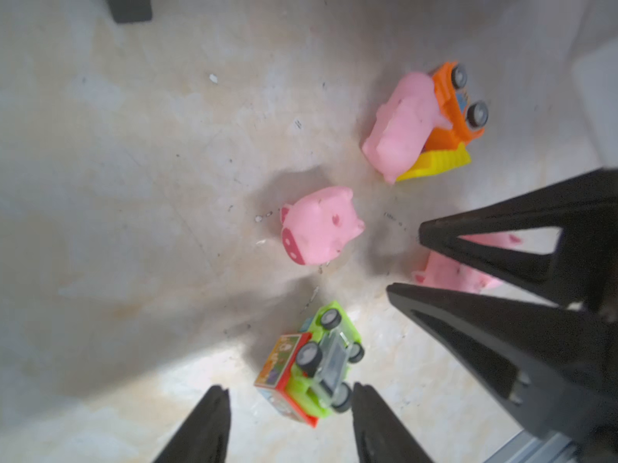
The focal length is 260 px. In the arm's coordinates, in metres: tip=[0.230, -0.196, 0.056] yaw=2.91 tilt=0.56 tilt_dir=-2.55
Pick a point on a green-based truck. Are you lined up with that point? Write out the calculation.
Green-based truck: pixel (313, 365)
Going straight down, the gripper lands at: (247, 338)
Offset right in the picture: about 0.017 m
Offset up in the picture: about 0.002 m
Picture right, in the arm's axes = (cos(yaw), sin(yaw)) = (cos(2.91), sin(2.91)) = (-0.973, 0.230)
Picture up, in the arm's axes = (-sin(yaw), cos(yaw)) = (-0.230, -0.973)
Move = offset right * picture right + offset up * picture up = 0.017 * (-0.973, 0.230) + 0.002 * (-0.230, -0.973) = (-0.017, 0.002) m
New position = tip + move = (0.230, -0.196) + (-0.017, 0.002) = (0.213, -0.194) m
Distance to move = sqrt((-0.017)^2 + 0.002^2) = 0.017 m
Lined up (within 0.02 m)? 0.017 < 0.02, so yes
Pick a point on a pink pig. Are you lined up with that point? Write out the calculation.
Pink pig: pixel (321, 226)
Going straight down, the gripper lands at: (247, 338)
Offset right in the picture: about 0.026 m
Offset up in the picture: about 0.054 m
Picture right, in the arm's axes = (cos(yaw), sin(yaw)) = (cos(2.91), sin(2.91)) = (-0.973, 0.230)
Picture up, in the arm's axes = (-sin(yaw), cos(yaw)) = (-0.230, -0.973)
Move = offset right * picture right + offset up * picture up = 0.026 * (-0.973, 0.230) + 0.054 * (-0.230, -0.973) = (-0.038, -0.047) m
New position = tip + move = (0.230, -0.196) + (-0.038, -0.047) = (0.192, -0.243) m
Distance to move = sqrt((-0.038)^2 + (-0.047)^2) = 0.060 m
Lined up (within 0.02 m)? 0.060 >= 0.02, so no
